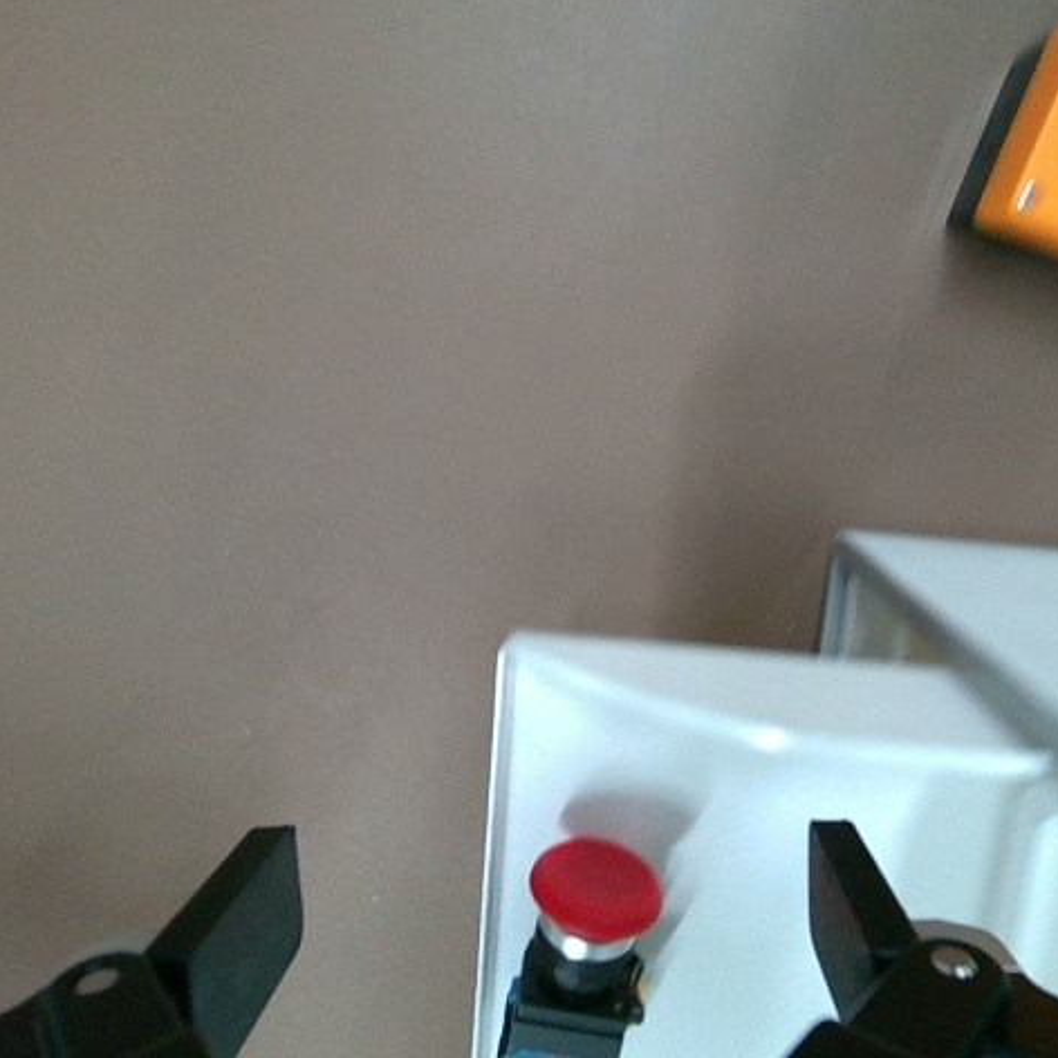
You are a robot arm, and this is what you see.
The span of the button from edge to edge is 0.039 m.
The range from the camera to the button is 0.249 m.
The distance of the button at (595,915) from the drawer at (738,734) is about 0.075 m.
The range from the camera to the drawer is 0.222 m.
